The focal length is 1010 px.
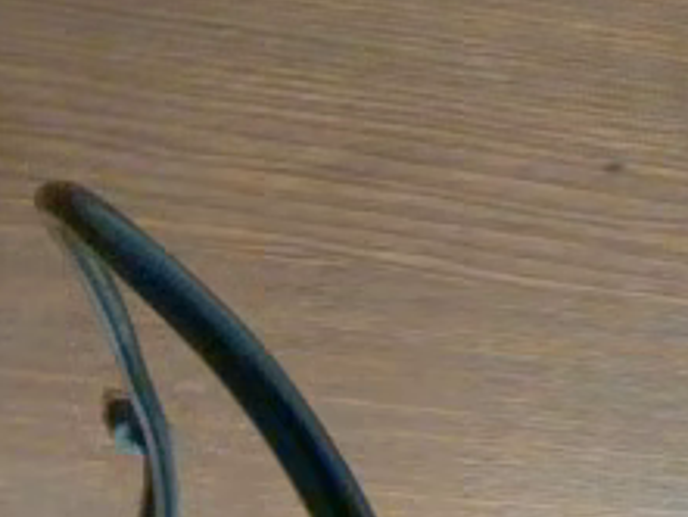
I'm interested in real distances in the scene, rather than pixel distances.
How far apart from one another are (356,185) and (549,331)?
81 millimetres

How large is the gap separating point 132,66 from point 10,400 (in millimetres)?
114

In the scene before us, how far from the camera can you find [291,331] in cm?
33.7

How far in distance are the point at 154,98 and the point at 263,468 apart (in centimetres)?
12.5

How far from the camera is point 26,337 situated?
337 mm

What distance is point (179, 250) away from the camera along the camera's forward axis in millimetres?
337

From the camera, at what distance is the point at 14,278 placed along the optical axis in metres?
0.337

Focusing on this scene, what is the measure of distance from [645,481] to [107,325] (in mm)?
187

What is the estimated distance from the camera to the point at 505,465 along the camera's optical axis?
33.6 cm

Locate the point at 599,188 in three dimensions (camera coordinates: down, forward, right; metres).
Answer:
(-0.024, 0.336, 0.087)

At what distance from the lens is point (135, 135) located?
337 millimetres

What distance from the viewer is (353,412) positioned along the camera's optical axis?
0.337 meters

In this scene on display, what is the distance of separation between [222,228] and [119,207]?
0.033 meters

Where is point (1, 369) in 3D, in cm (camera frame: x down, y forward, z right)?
(3.6, 33.7, -10.8)

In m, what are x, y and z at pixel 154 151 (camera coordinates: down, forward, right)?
(-0.034, 0.337, -0.060)

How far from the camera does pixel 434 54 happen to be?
13.26 inches

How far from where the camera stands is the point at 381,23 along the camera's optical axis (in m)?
0.337
